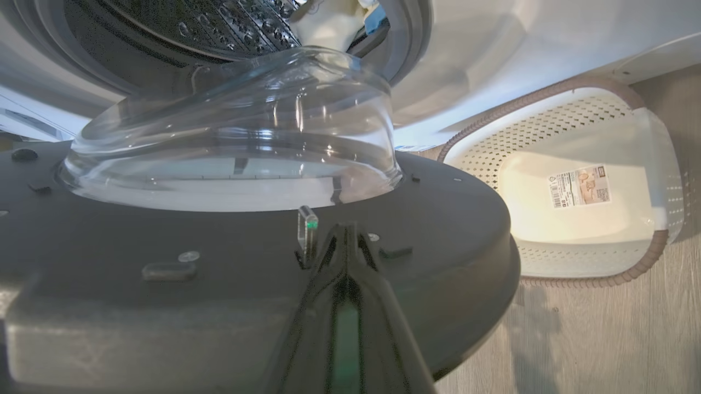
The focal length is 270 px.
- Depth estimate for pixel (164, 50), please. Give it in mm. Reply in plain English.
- Pixel (164, 50) appears at a camera distance of 310 millimeters.
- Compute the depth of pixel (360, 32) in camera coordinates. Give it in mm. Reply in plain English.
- Pixel (360, 32) sits 353 millimeters from the camera.
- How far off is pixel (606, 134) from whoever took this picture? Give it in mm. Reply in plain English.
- Pixel (606, 134) has a depth from the camera of 354 millimeters.
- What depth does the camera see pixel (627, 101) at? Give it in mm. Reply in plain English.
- Seen from the camera, pixel (627, 101) lies at a depth of 260 millimeters.
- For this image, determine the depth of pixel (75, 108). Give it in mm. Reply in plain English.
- Pixel (75, 108) lies at roughly 330 millimeters from the camera.
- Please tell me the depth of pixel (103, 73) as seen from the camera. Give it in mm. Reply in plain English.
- Pixel (103, 73) has a depth from the camera of 269 millimeters.
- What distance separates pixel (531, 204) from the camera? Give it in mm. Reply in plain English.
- Pixel (531, 204) has a depth from the camera of 480 millimeters.
